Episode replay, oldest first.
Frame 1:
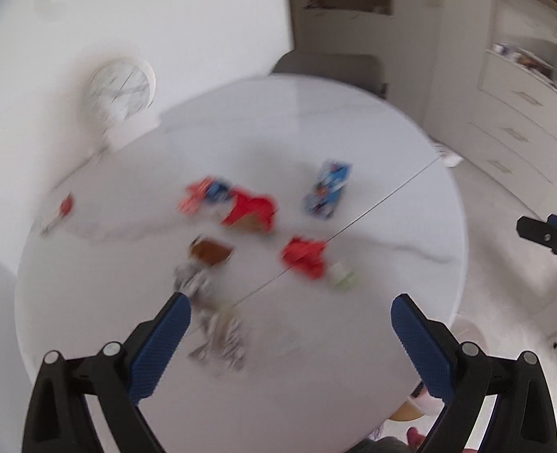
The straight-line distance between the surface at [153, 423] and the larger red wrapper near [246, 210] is 14 in.
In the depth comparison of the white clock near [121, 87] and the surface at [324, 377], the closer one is the surface at [324, 377].
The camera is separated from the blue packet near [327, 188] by 16 in.
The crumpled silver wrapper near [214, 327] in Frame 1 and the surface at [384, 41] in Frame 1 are 88 in apart.
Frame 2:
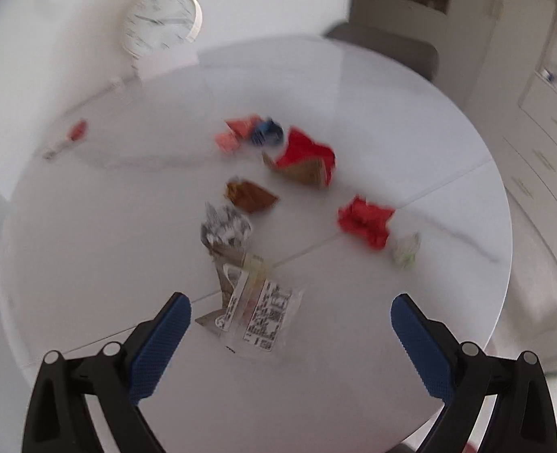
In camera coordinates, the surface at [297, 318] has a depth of 10 in.
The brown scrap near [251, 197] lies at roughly 12 in from the camera.
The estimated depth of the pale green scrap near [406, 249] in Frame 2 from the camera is 10 in.
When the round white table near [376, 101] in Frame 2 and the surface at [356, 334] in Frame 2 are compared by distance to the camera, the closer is the surface at [356, 334] in Frame 2.
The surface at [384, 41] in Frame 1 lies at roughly 58 in from the camera.
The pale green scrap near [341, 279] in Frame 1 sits 13 in from the camera.
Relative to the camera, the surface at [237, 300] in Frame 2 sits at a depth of 9 in.
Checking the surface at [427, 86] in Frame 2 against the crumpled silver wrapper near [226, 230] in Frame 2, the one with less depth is the crumpled silver wrapper near [226, 230] in Frame 2.
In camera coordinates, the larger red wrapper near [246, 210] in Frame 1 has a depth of 16 in.
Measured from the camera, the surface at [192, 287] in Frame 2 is 10 in away.
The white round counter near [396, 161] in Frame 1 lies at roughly 18 in from the camera.
